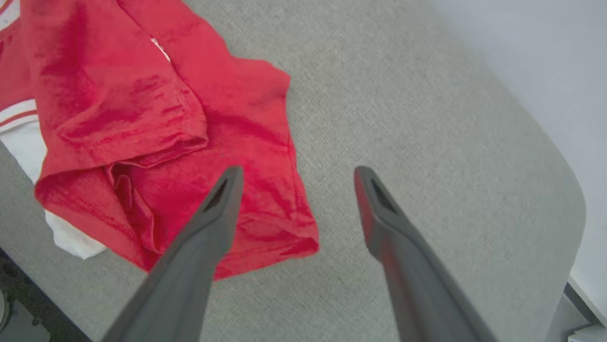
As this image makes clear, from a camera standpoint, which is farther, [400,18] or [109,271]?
[400,18]

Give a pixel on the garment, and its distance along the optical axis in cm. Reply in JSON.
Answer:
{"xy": [146, 115], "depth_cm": 19.6}

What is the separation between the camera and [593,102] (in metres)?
0.44

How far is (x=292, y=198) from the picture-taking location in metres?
0.24

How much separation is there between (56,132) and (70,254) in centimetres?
10.2

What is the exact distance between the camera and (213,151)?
0.739ft

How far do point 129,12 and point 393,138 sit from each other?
10.38 inches

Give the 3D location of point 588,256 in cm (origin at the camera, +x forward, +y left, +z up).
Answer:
(66.5, -68.1, -20.5)

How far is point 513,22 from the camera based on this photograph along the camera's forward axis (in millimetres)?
439

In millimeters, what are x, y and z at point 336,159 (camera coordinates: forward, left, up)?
(266, -32, 11)

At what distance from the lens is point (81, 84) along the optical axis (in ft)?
0.65

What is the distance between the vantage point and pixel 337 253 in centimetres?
25.8

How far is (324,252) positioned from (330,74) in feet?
0.56

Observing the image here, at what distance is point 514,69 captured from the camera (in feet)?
1.60

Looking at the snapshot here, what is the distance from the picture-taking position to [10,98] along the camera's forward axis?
0.20m

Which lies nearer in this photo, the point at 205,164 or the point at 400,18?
the point at 205,164

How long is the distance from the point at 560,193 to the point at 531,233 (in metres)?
0.09

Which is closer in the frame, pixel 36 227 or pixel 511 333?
pixel 36 227
